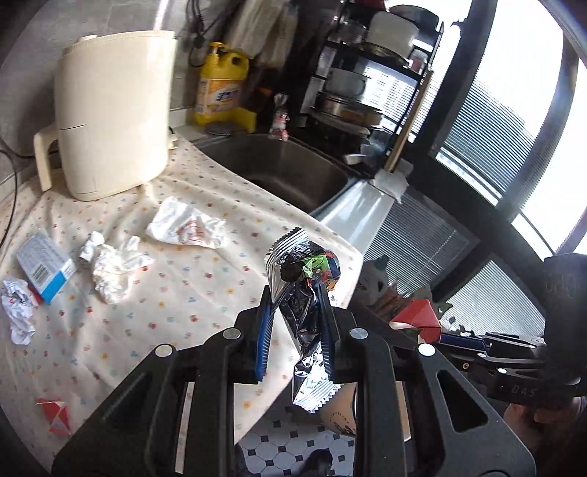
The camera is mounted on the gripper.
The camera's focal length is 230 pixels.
### How much larger is the depth of the spot at (232,196) than that of the spot at (456,364), in millimetres? No need to be exact. Don't use digits.
Two hundred thirty-five millimetres

### How far away from the viewer does the spot at (231,225) sit, in millimetres? No need to be exact. Don't use digits.
Three hundred six millimetres

### Find the real distance, not the image one, between the spot at (390,152) and the spot at (105,238). Answer in millimetres. No need to be exact. Don't use digits.
Six hundred three millimetres

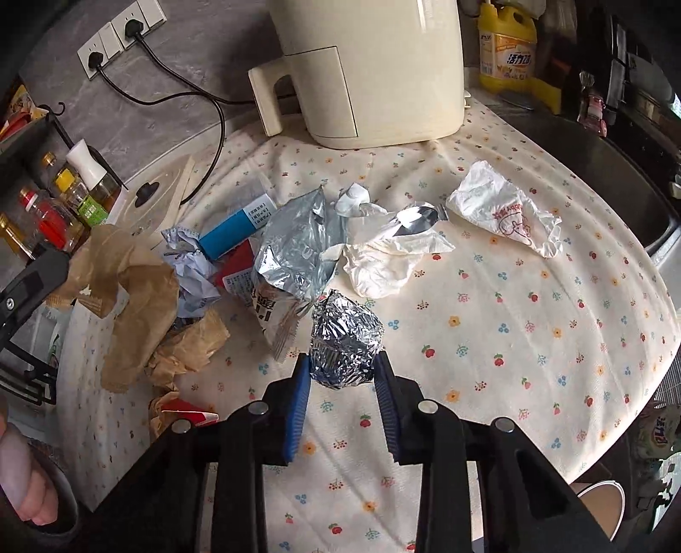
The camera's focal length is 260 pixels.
### How much larger is the depth of the spot at (181,325) than that of the spot at (305,506), in millimetres? No need to be exact. Don't use digits.
Seventy-one millimetres

### How far away from the viewer does the spot at (327,126) sit, in millimetres? No need to be exact. Don't use digits.
Two hundred forty-seven millimetres

### Find the real distance, not the image one, between the spot at (181,325) and the spot at (243,146). Answer in millimetres. No need to be exact. Don't use digits.
Three hundred eight millimetres

